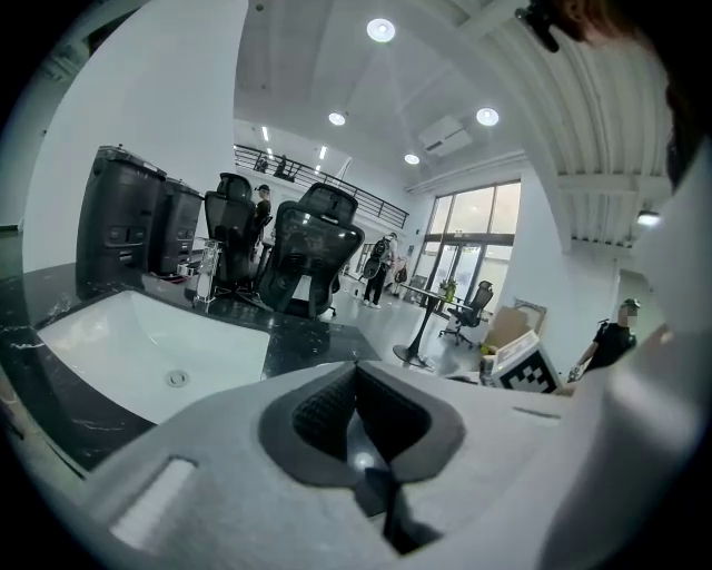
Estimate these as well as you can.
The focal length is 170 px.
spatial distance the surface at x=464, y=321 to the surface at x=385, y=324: 1.48 m
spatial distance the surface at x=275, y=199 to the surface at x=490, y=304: 7.00 m
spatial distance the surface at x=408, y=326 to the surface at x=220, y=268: 2.79 m
